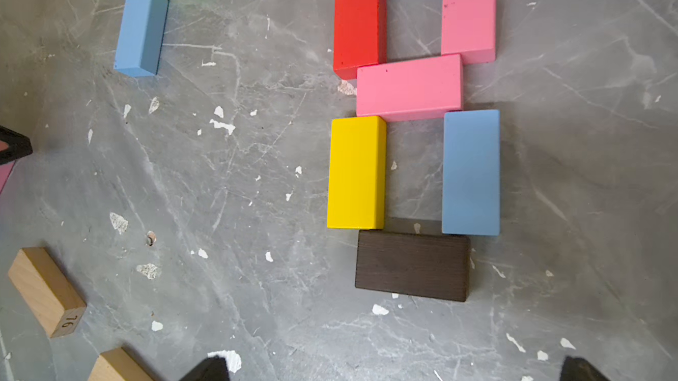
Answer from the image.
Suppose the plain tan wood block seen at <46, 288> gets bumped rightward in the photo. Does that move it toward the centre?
yes

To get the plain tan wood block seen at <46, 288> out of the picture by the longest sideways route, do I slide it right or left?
right

